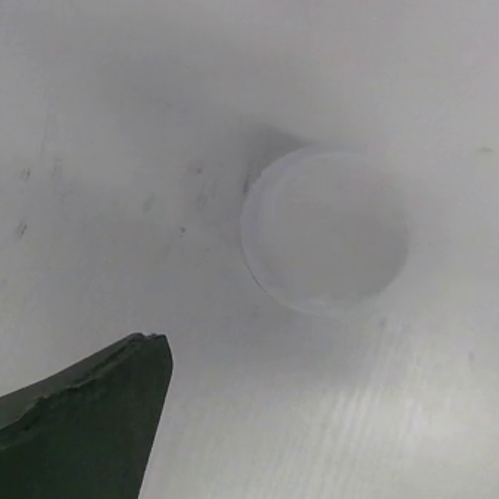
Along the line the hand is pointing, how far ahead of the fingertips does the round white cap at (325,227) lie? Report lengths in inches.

3.2

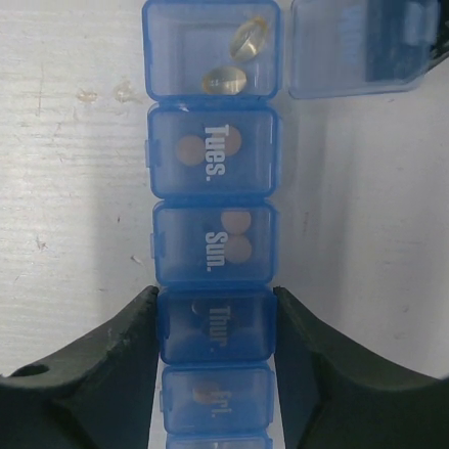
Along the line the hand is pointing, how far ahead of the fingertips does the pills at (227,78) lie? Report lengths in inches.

1.1

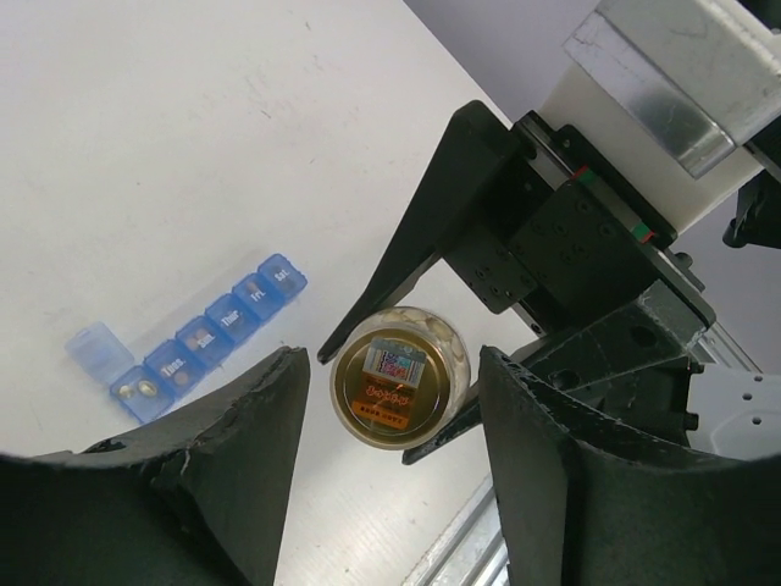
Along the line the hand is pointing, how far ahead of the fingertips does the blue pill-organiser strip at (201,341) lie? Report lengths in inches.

5.0

